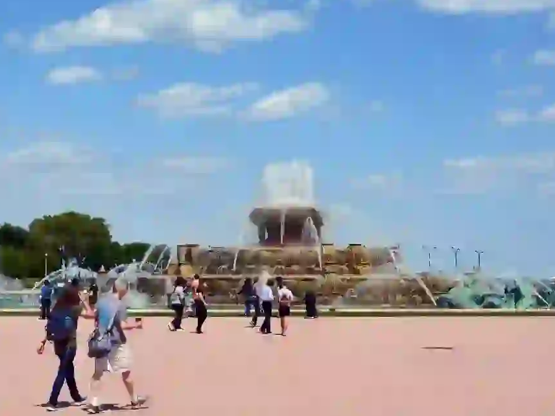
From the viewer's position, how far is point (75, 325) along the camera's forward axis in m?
10.7

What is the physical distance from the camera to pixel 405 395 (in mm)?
11756

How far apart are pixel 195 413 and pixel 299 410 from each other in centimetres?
106

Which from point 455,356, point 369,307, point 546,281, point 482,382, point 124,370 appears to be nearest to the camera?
point 124,370

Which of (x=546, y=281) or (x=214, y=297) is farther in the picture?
(x=546, y=281)

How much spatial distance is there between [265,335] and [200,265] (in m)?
18.0

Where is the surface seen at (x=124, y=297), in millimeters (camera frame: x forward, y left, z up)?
(10915, 1604, -937)

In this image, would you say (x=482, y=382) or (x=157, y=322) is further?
(x=157, y=322)

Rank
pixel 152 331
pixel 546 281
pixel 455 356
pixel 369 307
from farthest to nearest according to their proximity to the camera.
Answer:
pixel 546 281 → pixel 369 307 → pixel 152 331 → pixel 455 356

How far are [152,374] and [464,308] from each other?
76.3 ft

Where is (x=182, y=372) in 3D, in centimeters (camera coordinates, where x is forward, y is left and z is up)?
(1414, 129, -224)

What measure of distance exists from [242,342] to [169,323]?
21.9 ft

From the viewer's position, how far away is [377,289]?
121 ft

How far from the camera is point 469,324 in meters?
27.1

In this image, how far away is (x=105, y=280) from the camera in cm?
1464

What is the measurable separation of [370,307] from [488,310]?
403 cm

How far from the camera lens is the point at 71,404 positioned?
429 inches

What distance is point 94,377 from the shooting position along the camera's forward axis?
10.5 metres

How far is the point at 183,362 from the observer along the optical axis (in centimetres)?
1575

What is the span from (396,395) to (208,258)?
28860 millimetres

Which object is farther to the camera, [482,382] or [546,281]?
[546,281]

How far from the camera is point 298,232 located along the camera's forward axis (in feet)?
148

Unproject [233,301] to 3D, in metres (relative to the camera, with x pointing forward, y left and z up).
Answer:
(35.78, 1.52, -3.22)
